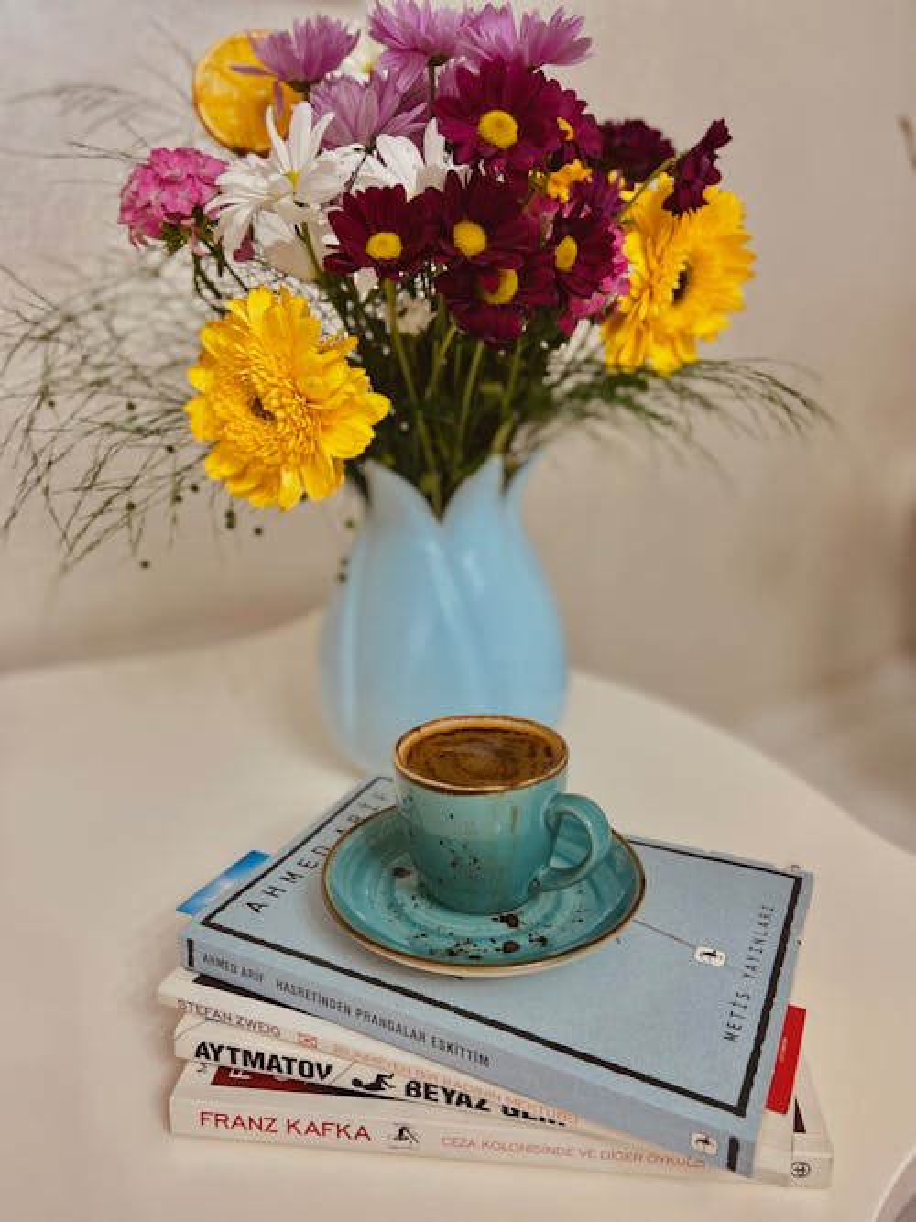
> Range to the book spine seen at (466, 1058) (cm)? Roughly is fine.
55 cm
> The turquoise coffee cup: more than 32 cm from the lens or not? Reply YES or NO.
YES
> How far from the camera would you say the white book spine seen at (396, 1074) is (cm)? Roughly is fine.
56 cm
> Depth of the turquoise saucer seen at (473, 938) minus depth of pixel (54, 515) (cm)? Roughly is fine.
-20 cm
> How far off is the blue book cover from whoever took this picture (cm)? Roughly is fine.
56 cm
